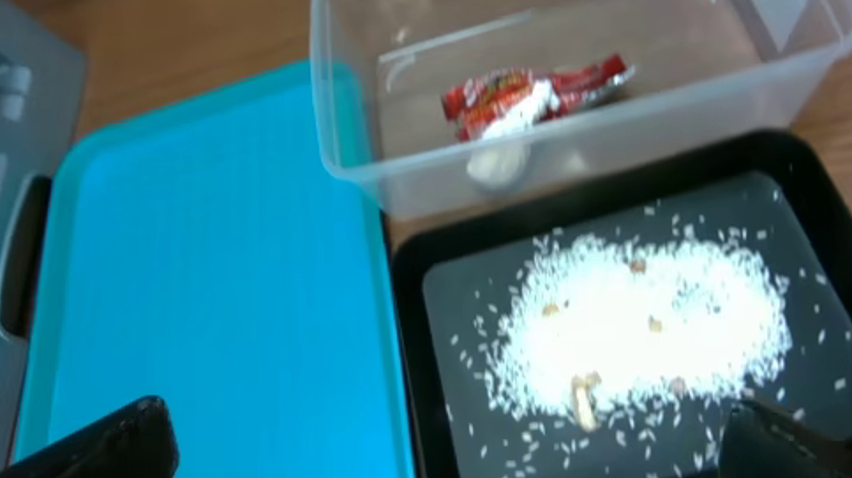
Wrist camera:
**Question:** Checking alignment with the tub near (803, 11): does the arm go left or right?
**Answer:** right

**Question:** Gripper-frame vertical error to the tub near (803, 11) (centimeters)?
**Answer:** up by 4.3

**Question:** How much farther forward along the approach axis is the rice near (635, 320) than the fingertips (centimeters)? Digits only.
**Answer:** 23.4

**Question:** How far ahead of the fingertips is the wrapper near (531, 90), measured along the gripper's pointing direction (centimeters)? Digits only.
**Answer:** 34.7

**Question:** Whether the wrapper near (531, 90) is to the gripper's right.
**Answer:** yep

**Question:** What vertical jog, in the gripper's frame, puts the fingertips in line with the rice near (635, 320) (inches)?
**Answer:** down by 5.4

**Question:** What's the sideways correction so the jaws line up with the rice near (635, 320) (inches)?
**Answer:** right by 4.7

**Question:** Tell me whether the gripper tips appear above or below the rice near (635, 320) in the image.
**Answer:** below

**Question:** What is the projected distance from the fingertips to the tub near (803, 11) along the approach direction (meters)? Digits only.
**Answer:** 0.303

